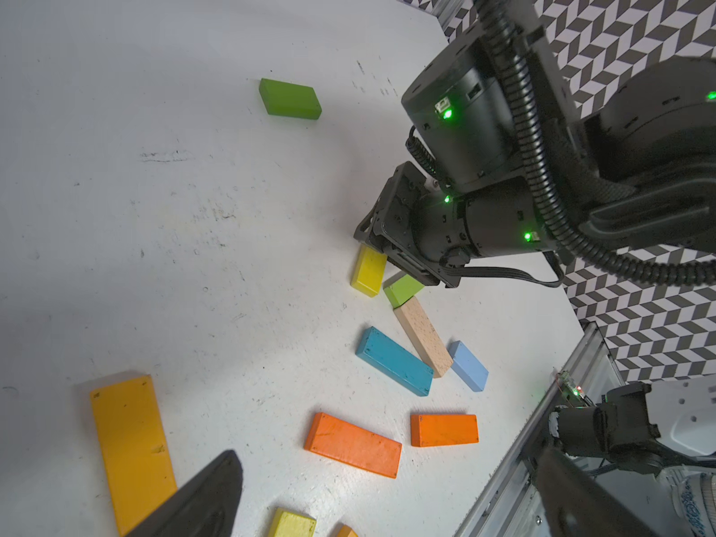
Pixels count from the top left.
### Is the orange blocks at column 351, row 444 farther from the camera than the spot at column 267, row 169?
no

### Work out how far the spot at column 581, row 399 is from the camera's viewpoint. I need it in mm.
460 mm, roughly.

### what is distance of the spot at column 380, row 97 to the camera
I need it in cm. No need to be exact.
The depth is 47 cm.

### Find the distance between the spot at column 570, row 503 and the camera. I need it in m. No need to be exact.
Close to 0.07 m.

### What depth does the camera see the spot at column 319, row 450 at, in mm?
I'd say 237 mm.

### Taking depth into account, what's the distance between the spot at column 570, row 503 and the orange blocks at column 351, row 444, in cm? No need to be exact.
That's roughly 21 cm.

